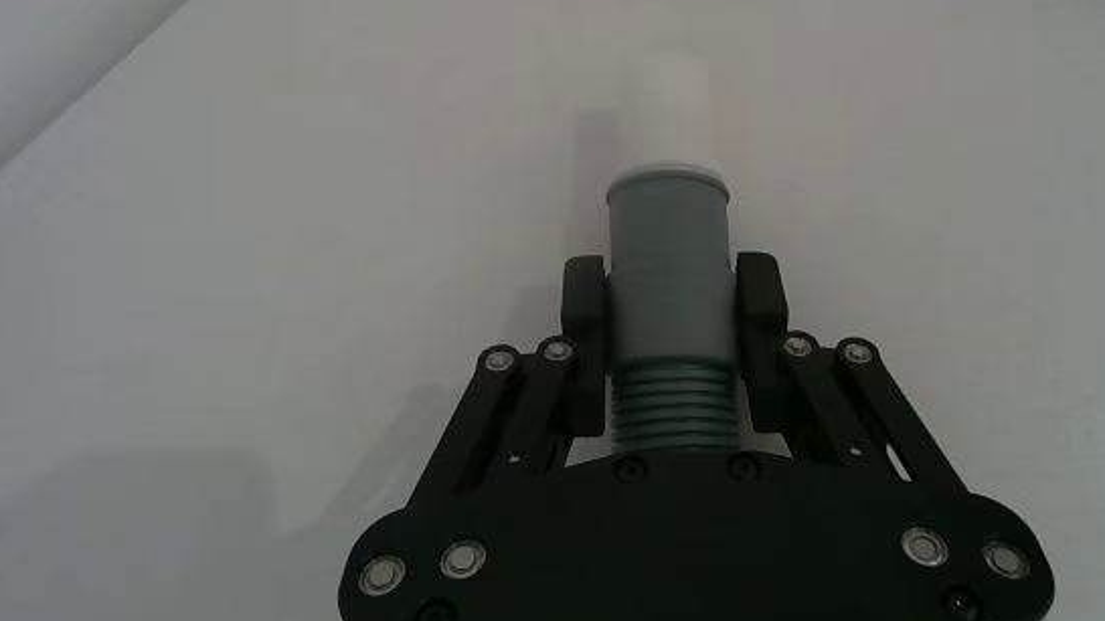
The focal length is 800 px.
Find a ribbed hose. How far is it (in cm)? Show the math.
Pixel: (668, 405)
Edges: (615, 408), (736, 404)
Size in pixels = √((736 - 615)² + (408 - 404)²) = 121 px
Actual size ≈ 2.1 cm
Depth = focal length · actual size / size in pixels = 800 · 2.1 / 121 = 13.9 cm
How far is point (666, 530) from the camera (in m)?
0.10
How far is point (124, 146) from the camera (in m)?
0.15
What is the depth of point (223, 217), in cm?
14.4
